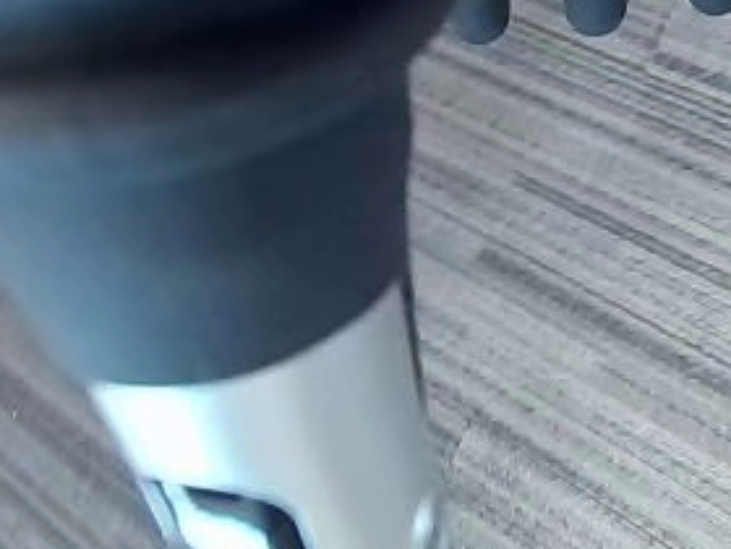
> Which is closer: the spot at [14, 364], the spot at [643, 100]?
spot at [643, 100]
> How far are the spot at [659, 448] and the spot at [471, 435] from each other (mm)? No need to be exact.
152
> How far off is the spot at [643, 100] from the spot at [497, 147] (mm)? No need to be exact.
126
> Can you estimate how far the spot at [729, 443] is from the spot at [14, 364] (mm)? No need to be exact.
733
